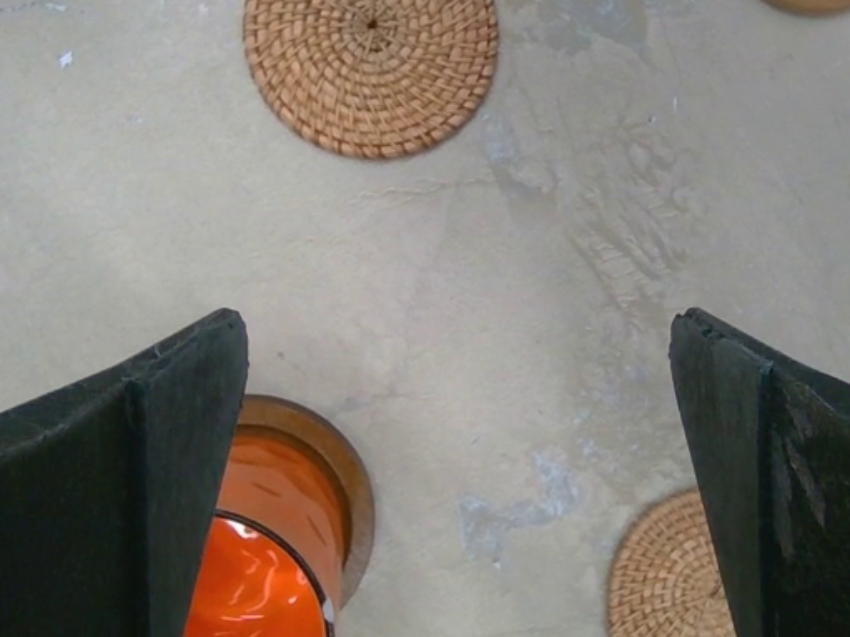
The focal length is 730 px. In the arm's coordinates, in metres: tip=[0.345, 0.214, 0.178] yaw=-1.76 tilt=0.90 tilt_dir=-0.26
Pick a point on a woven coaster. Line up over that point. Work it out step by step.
Woven coaster: at (371, 12)
Going straight down, the gripper lands at: (430, 283)
Gap right in the picture ≈ -0.025 m
Gap up in the picture ≈ 0.115 m
Picture right, in the arm's axes = (cos(yaw), sin(yaw)) = (cos(-1.76), sin(-1.76)) = (-0.188, -0.982)
Picture up, in the arm's axes = (-sin(yaw), cos(yaw)) = (0.982, -0.188)
Move = gap right × picture right + gap up × picture up = -0.025 × (-0.188, -0.982) + 0.115 × (0.982, -0.188) = (0.118, 0.003) m
Target = tip + move = (0.345, 0.214) + (0.118, 0.003) = (0.463, 0.217) m
Distance to move = √(0.118² + 0.003²) = 0.118 m
Already lined up (within 0.02 m)? 0.118 ≥ 0.02, so no
